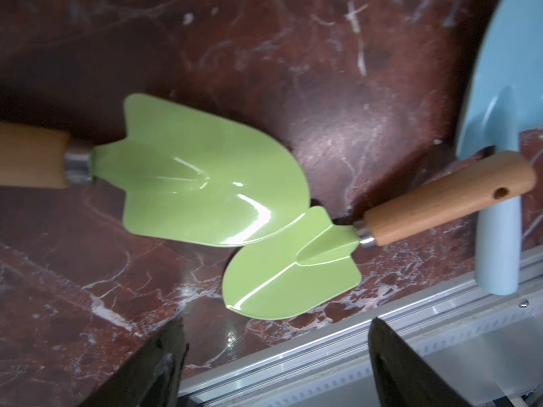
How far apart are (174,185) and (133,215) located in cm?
2.7

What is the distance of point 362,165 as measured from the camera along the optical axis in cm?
13.2

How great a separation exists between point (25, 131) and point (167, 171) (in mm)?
49

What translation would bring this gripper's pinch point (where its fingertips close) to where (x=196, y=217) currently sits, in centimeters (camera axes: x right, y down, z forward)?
(-4.3, -4.3, 3.0)

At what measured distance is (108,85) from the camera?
0.307 ft

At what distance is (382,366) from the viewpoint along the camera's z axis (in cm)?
8.2

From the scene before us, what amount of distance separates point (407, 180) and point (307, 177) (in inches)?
2.64

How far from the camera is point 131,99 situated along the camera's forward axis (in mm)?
92

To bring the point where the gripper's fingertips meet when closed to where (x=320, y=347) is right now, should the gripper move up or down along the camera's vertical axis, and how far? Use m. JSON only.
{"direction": "down", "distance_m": 0.092}

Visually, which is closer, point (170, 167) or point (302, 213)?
point (170, 167)

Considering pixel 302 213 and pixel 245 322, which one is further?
pixel 245 322

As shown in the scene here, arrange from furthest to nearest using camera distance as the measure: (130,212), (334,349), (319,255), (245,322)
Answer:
1. (334,349)
2. (245,322)
3. (319,255)
4. (130,212)

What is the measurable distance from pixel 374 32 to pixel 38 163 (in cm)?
14.2

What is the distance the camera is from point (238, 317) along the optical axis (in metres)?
0.191

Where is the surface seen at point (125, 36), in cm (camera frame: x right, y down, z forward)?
(-5.5, -5.8, 8.6)

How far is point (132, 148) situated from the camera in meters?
0.101

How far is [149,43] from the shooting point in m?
0.088

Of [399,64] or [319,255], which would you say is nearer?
[399,64]

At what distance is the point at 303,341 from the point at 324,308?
0.049m

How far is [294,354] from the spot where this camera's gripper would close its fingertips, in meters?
0.175

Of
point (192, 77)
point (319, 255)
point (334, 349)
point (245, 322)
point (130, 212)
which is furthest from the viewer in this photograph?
point (334, 349)

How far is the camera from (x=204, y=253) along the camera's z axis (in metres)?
0.149

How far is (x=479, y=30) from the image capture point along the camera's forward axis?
0.103 meters

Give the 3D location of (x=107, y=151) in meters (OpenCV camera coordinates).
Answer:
(-0.069, -0.020, 0.097)

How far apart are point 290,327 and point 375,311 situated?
8.5 centimetres

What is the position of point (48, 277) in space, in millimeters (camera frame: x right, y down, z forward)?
(-133, 42, 139)

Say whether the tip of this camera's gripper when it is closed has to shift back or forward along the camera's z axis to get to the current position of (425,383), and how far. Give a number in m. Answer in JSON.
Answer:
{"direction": "back", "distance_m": 0.034}
